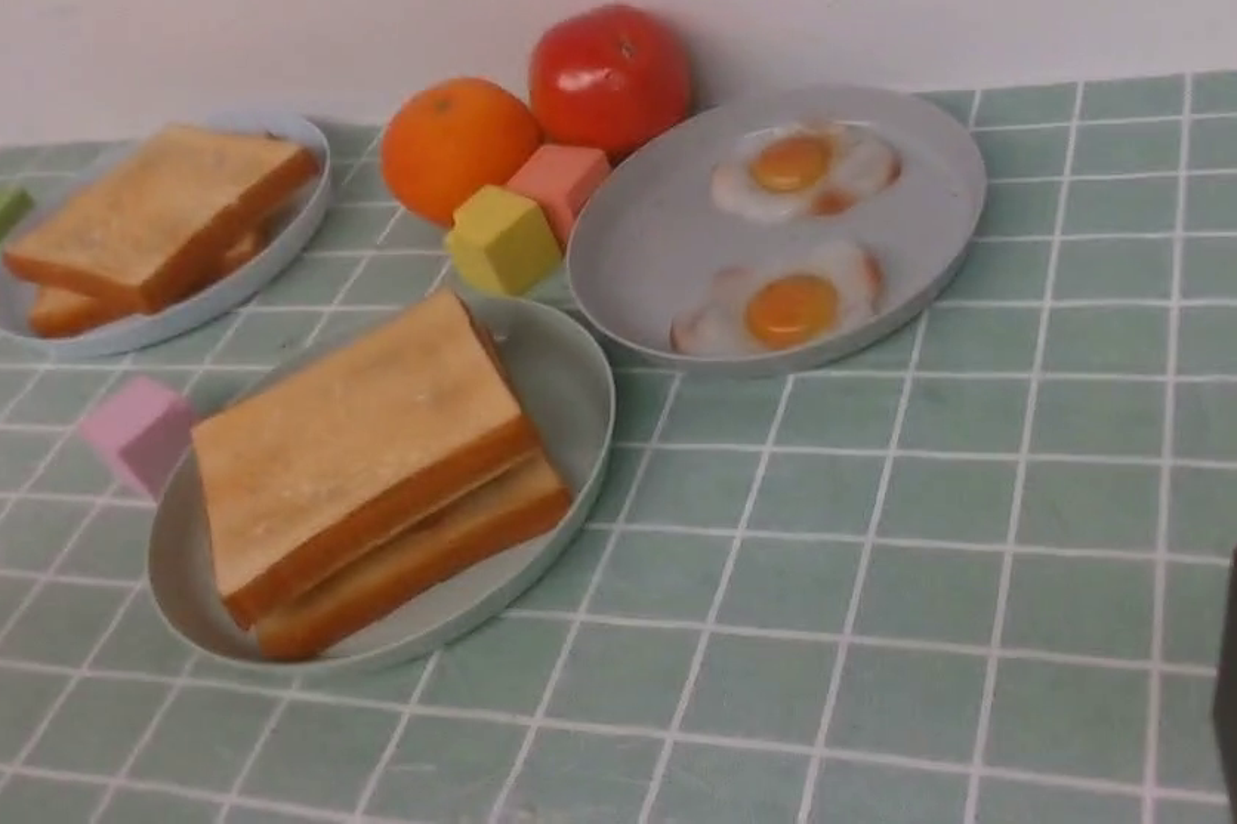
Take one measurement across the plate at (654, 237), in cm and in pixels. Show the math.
Physical span ≈ 18.3 cm
Edge pixels: (567, 268), (985, 198)
Apparent span = √((985 − 567)² + (268 − 198)²) = 424 px
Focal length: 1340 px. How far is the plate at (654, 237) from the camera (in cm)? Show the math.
Distance = focal length × physical span / apparent span = 1340 × 18.3 / 424 = 57.8 cm
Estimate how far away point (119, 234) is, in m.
0.661
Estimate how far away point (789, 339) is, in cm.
53.2
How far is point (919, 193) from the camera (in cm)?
58.9
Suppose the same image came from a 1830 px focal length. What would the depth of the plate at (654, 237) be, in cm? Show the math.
Distance = focal length × physical span / apparent span = 1830 × 18.3 / 424 = 79.0 cm
